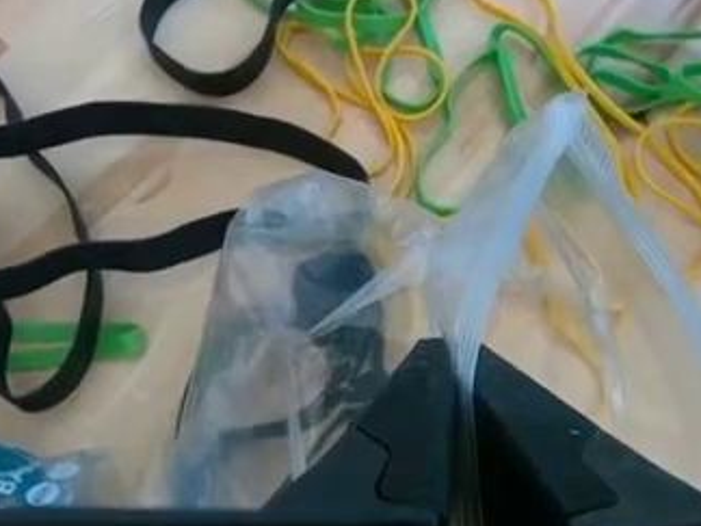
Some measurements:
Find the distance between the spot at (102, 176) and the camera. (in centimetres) 25.8 cm
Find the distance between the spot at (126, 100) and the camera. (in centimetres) 27.1 cm
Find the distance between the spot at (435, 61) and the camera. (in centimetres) 26.7 cm
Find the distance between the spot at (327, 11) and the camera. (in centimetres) 27.4 cm
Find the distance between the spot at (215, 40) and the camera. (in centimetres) 28.0 cm
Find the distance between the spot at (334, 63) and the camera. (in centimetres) 27.2 cm
